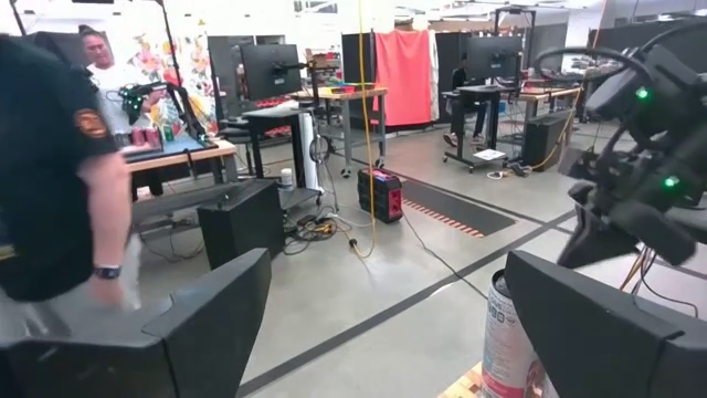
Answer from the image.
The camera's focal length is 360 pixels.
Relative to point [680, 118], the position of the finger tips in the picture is lower.
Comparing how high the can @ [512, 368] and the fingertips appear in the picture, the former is lower.
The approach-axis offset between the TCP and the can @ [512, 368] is 17.8 cm.
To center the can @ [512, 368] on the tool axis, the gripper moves 14.3 cm to the right and 21.9 cm down.
